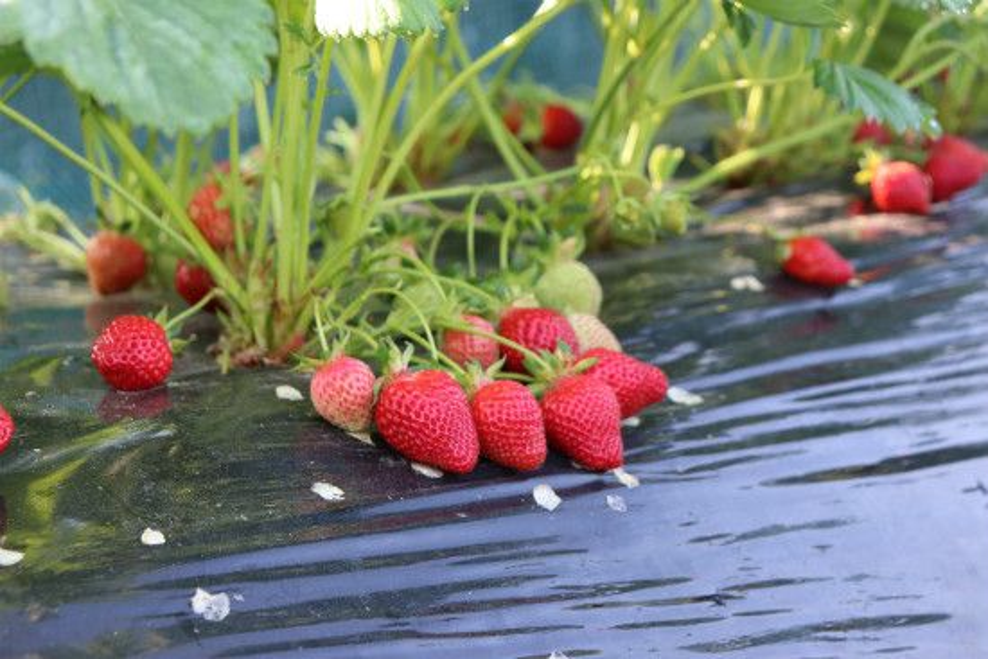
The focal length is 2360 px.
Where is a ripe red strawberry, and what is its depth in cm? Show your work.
Location: (428, 421)
Opposite edges: (388, 379), (475, 465)
Size in pixels = sqrt((475 - 388)**2 + (465 - 379)**2) = 122 px
Physical size ~ 3.9 cm
Distance = focal length * physical size / size in pixels = 2360 * 3.9 / 122 = 75.4 cm
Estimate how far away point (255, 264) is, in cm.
87.1
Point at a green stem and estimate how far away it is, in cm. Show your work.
Location: (175, 212)
Opposite edges: (101, 117), (247, 306)
Size in pixels = sqrt((247 - 101)**2 + (306 - 117)**2) = 239 px
Physical size ~ 8.5 cm
Distance = focal length * physical size / size in pixels = 2360 * 8.5 / 239 = 83.9 cm
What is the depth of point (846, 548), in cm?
76.9
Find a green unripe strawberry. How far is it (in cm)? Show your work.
Location: (570, 288)
Opposite edges: (539, 279), (602, 298)
Size in pixels = sqrt((602 - 539)**2 + (298 - 279)**2) = 66 px
Physical size ~ 2.5 cm
Distance = focal length * physical size / size in pixels = 2360 * 2.5 / 66 = 89.4 cm
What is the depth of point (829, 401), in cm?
85.9
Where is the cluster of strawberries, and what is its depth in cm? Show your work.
Location: (500, 401)
Opposite edges: (313, 404), (665, 386)
Size in pixels = sqrt((665 - 313)**2 + (404 - 386)**2) = 352 px
Physical size ~ 11.7 cm
Distance = focal length * physical size / size in pixels = 2360 * 11.7 / 352 = 78.4 cm
